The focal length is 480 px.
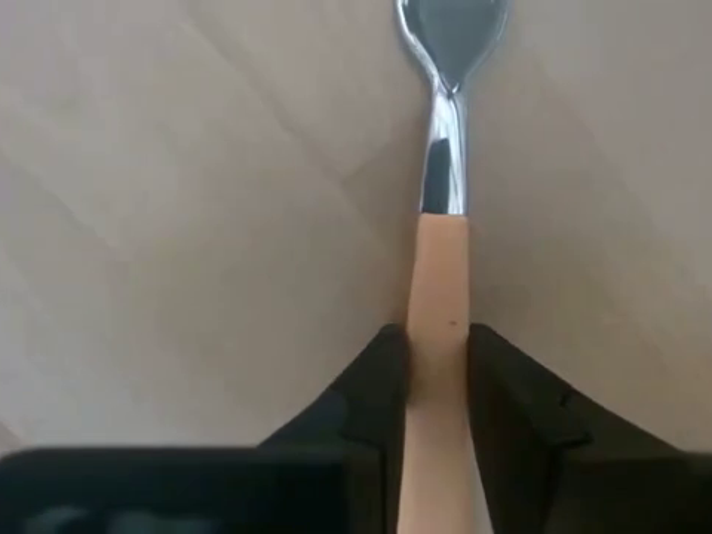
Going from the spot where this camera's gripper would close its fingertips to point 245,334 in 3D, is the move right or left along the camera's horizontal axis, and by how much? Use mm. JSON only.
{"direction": "left", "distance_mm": 42}

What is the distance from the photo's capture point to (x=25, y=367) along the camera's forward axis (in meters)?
0.11

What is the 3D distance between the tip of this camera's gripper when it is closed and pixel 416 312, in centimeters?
1.3

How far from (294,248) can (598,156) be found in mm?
67

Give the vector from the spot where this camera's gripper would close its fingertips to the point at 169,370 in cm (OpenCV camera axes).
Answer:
(-5.9, 0.4, 0.1)

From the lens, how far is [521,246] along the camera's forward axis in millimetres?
103

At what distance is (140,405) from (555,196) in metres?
0.10

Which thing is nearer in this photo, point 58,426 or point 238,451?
point 238,451

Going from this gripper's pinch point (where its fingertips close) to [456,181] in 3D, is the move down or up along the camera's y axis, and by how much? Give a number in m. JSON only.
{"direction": "up", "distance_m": 0.036}

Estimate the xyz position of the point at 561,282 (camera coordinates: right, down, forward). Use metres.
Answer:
(0.046, 0.003, 0.104)

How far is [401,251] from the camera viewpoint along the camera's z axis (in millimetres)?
103

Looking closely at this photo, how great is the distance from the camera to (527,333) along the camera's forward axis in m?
0.11

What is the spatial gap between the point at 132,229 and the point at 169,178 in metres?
0.01

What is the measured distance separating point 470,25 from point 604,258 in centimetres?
5.7

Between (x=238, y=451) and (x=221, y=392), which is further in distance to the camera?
(x=221, y=392)

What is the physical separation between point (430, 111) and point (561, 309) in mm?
52

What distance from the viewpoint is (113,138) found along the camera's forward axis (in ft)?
0.33

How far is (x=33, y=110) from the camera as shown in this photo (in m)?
0.10

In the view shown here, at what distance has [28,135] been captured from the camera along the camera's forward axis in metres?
0.10

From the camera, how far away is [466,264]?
0.10 metres

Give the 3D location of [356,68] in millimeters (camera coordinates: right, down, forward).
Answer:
(0, -40, 96)

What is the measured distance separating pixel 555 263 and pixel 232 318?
7.2 centimetres

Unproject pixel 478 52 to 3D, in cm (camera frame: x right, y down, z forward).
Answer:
(2.4, -4.3, 9.4)

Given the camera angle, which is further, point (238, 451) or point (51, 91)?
point (51, 91)

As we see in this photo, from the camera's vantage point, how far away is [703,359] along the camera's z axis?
0.11 m
